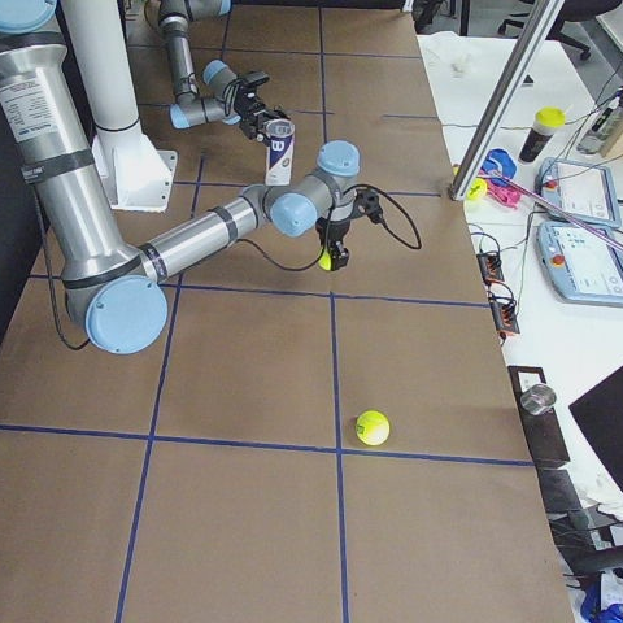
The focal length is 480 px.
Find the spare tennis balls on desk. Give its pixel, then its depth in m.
(479, 188), 1.550 m
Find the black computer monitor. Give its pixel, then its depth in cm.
(619, 418), 88.4 cm
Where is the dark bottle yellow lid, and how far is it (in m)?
(548, 118), 1.562 m
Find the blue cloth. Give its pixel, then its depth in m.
(499, 165), 1.676 m
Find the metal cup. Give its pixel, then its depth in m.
(535, 400), 1.080 m
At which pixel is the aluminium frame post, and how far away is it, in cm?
(539, 24), 102.1 cm
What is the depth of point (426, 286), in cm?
126.2
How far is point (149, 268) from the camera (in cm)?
83.9
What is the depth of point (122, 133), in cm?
127.8
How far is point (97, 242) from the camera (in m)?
0.650
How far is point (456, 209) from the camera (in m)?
1.414
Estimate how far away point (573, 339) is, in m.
1.287
